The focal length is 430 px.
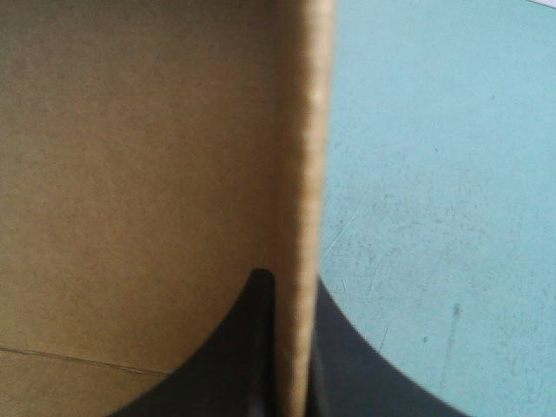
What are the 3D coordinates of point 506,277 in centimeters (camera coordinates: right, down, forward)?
(19.8, 7.7, 37.3)

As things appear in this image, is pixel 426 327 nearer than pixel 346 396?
No

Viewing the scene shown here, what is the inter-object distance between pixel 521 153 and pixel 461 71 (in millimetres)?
99

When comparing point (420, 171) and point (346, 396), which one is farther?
point (420, 171)

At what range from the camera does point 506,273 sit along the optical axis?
374mm

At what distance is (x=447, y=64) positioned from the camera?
0.436 metres

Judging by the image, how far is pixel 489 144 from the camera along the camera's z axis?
411 millimetres

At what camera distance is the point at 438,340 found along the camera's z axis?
0.352 meters

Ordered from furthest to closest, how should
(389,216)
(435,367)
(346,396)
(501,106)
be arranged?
(501,106) → (389,216) → (435,367) → (346,396)

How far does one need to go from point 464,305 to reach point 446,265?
0.035m

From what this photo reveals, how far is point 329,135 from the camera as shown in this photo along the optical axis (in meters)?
0.402

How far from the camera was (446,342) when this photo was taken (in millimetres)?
352

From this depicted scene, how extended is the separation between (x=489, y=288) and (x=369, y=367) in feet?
1.123

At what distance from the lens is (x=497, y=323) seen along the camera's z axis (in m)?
0.360

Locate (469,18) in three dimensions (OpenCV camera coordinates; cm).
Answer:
(20.3, -17.9, 45.6)

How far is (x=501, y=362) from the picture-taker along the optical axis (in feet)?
1.150

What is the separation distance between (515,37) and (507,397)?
13.71 inches

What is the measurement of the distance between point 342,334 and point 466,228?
13.24 inches

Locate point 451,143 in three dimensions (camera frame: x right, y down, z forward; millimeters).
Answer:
(165, -42, 409)

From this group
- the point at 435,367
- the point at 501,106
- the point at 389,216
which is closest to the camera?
the point at 435,367

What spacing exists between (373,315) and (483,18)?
33.3 centimetres

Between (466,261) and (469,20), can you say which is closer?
(466,261)

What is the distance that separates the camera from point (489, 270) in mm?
373
